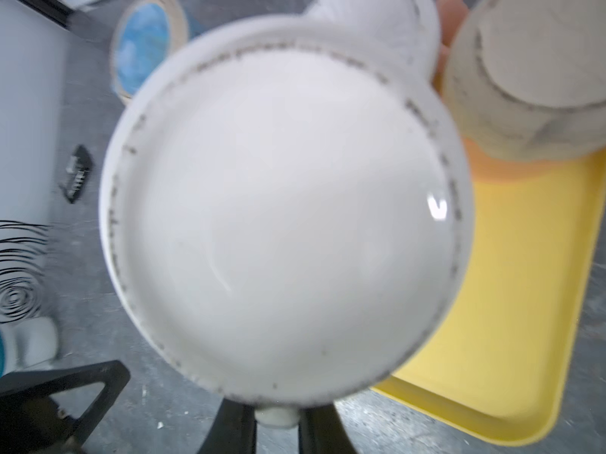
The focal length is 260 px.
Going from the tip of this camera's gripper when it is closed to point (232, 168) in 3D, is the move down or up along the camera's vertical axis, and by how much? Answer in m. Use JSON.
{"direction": "up", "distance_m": 0.061}

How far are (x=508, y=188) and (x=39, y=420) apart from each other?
13.46 inches

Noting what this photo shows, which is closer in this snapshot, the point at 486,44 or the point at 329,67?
the point at 329,67

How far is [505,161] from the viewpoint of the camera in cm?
15.0

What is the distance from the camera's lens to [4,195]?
0.425 metres

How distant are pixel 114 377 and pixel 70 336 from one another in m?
0.402

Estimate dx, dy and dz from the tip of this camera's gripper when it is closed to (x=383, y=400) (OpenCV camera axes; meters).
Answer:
(0.078, 0.089, 0.134)

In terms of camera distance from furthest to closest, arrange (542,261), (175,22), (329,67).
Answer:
(542,261), (175,22), (329,67)

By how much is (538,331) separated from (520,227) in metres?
0.067

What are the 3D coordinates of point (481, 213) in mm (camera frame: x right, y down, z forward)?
(130, -9, 204)

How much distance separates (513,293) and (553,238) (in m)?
0.042

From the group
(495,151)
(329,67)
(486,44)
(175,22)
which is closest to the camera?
(329,67)

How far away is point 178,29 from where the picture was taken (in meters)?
0.169

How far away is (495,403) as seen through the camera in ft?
0.652

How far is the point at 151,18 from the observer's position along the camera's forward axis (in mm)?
175

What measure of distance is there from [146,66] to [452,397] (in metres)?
0.331

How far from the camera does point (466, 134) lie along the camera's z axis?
14.8 cm

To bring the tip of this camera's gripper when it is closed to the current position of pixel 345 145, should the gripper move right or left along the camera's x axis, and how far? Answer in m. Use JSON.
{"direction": "right", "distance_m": 0.019}

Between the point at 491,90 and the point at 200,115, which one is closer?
the point at 200,115

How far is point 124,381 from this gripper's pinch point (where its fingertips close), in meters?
0.125

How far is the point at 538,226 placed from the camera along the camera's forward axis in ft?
0.632

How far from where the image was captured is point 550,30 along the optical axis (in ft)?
0.380

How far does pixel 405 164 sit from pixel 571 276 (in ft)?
0.681

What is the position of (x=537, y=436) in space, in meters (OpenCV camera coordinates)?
(0.148, 0.125, 0.180)

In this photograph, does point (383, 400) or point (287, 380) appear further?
point (383, 400)

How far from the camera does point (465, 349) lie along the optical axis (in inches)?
8.10

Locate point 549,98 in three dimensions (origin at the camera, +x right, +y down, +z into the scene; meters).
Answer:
(0.100, -0.049, 0.116)
